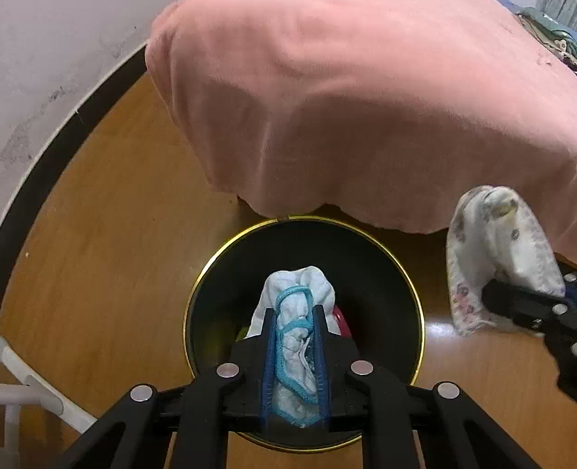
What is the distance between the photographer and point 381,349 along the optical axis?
0.34m

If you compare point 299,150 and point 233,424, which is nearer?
point 233,424

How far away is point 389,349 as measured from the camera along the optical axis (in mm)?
317

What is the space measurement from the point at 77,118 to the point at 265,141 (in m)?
0.75

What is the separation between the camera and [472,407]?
52 millimetres

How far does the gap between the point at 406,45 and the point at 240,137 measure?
0.20 metres

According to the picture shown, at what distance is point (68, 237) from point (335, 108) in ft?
2.17

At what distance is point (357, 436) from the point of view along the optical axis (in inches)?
8.06

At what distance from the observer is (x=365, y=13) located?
0.738 ft

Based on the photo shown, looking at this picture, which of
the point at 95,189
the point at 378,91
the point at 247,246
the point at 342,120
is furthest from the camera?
the point at 95,189

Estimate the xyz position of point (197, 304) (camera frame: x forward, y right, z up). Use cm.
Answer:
(26.0, -9.0, -6.8)

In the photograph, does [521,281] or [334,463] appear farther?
[334,463]

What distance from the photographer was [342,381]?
7.3cm

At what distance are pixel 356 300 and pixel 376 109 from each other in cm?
26.9

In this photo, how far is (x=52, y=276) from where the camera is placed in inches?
19.06

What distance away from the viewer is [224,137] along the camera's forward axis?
310mm

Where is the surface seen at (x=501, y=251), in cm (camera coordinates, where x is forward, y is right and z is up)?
(10.2, 9.8, -0.7)

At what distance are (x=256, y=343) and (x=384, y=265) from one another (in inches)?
9.53

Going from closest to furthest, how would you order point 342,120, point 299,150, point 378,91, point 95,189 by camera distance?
point 378,91
point 342,120
point 299,150
point 95,189

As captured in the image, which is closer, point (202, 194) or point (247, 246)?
point (247, 246)

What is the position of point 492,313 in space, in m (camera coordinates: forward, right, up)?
(0.115, 0.107, -0.040)

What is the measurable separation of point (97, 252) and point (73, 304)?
0.432 ft

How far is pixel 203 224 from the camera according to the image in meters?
0.56
